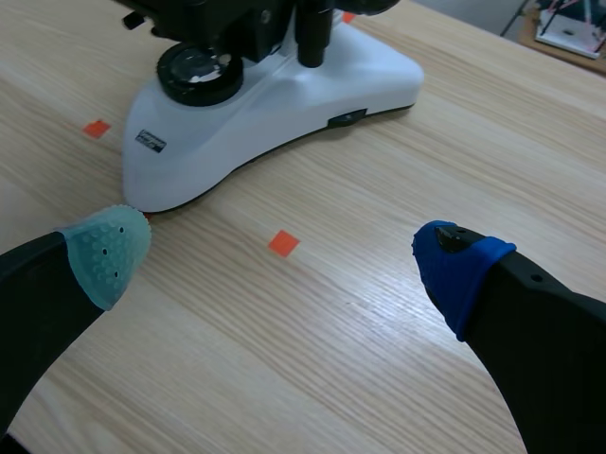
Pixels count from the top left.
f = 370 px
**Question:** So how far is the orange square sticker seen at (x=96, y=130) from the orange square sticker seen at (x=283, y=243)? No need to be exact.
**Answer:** around 21 cm

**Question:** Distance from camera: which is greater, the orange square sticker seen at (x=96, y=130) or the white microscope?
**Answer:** the orange square sticker

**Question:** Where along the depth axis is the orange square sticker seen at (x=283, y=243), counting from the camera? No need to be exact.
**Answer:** around 30 cm

